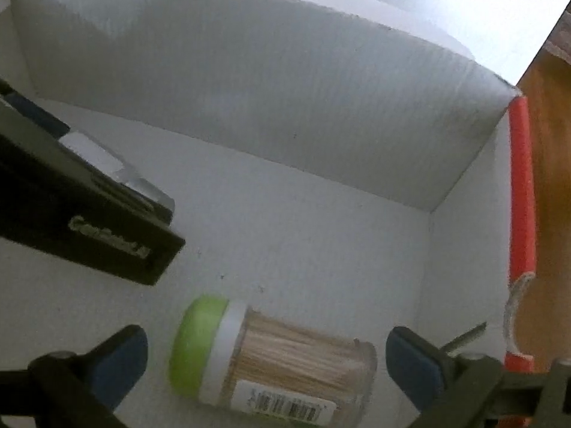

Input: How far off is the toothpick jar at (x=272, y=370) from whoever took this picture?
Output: 0.167 m
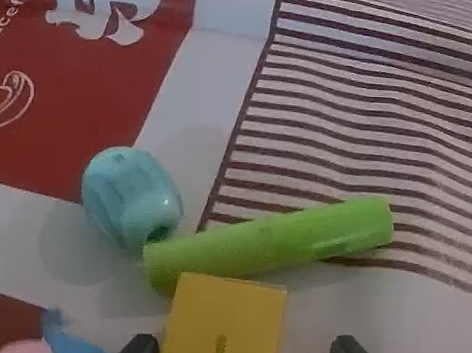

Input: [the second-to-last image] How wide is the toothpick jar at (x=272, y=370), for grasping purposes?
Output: 0.040 m
